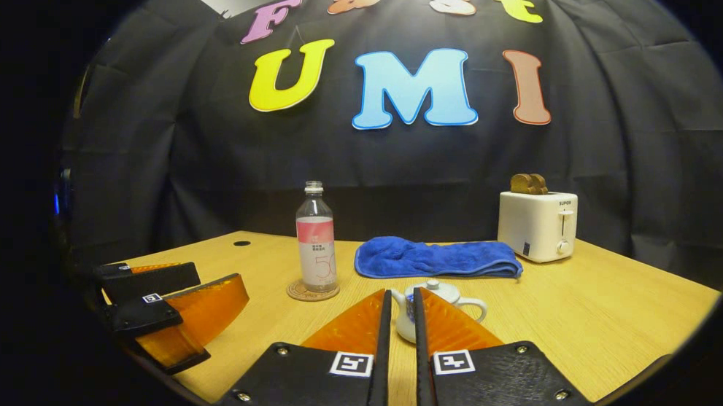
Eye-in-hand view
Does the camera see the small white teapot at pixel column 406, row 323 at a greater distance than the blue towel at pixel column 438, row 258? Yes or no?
No
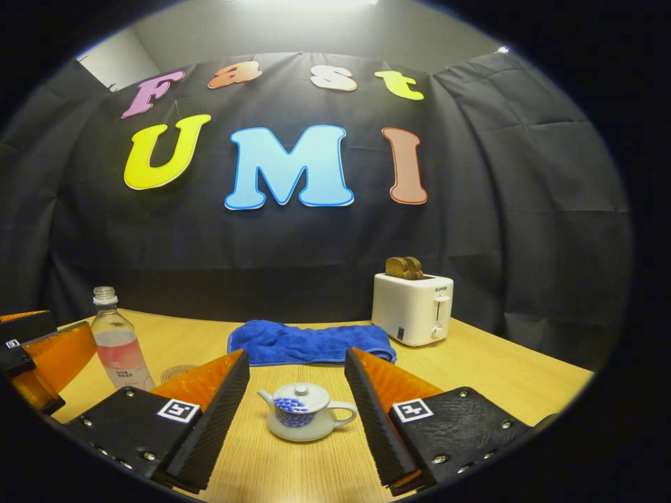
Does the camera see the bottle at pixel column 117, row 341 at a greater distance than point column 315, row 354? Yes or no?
No
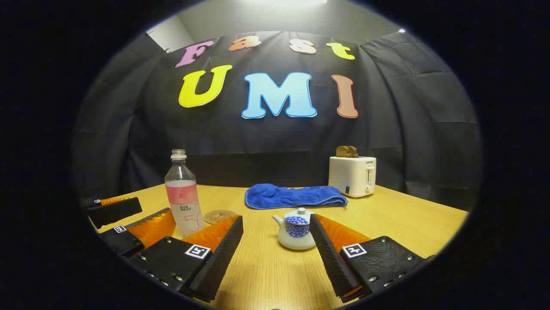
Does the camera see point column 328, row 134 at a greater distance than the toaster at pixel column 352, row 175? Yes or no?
Yes
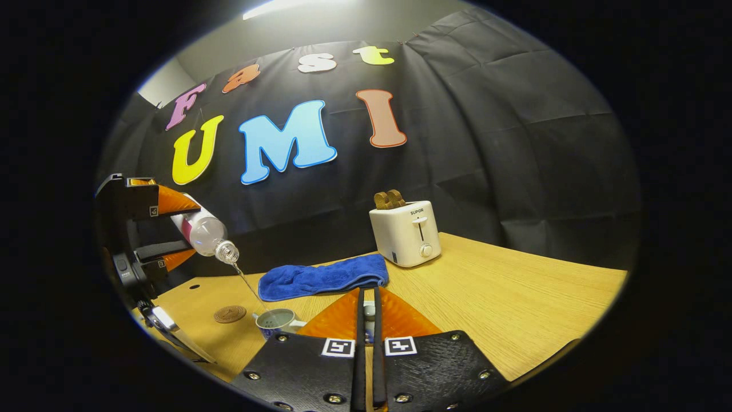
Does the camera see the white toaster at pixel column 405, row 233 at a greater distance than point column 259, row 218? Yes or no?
No
